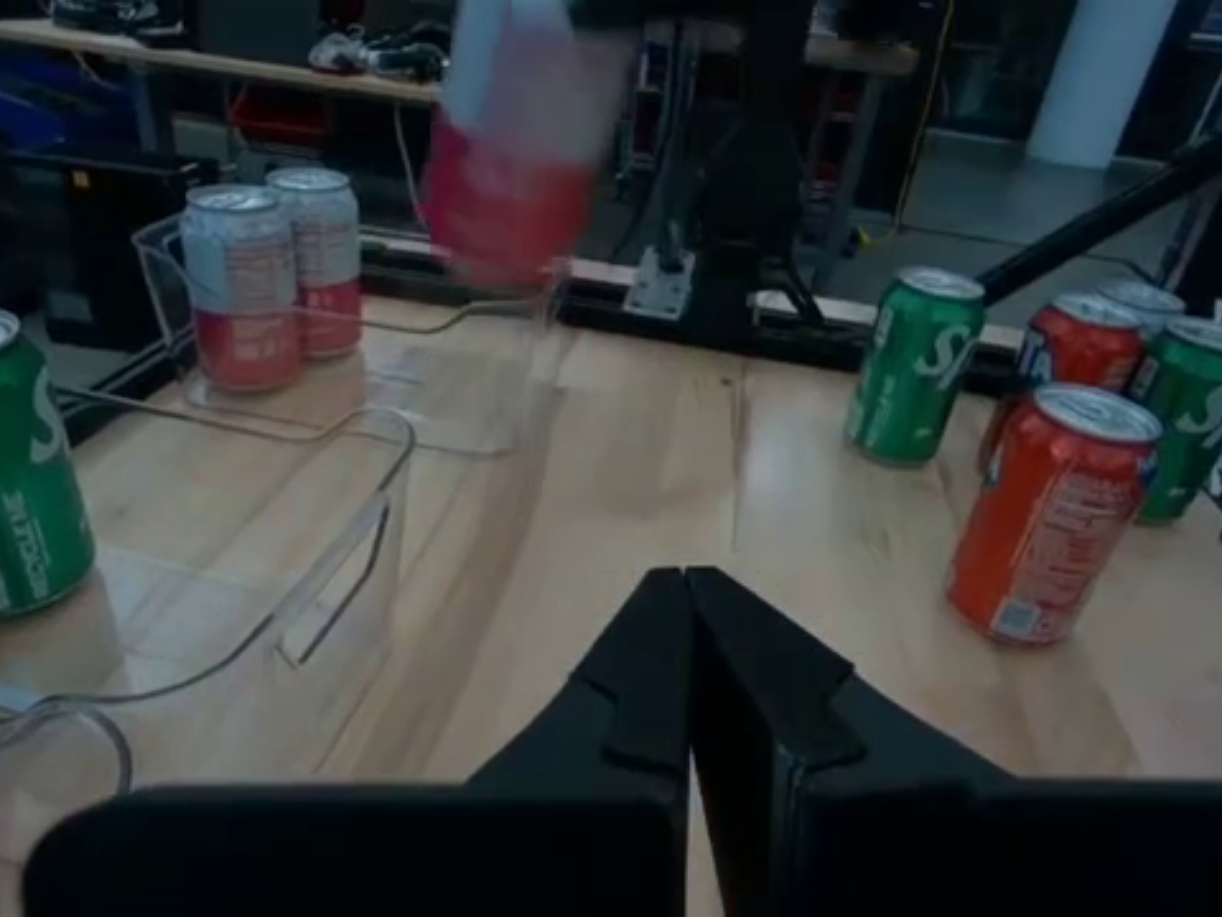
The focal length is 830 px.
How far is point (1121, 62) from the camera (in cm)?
479.3
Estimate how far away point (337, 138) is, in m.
3.187
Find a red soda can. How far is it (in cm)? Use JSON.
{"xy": [538, 72], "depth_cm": 28.2}
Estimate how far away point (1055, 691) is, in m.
0.394
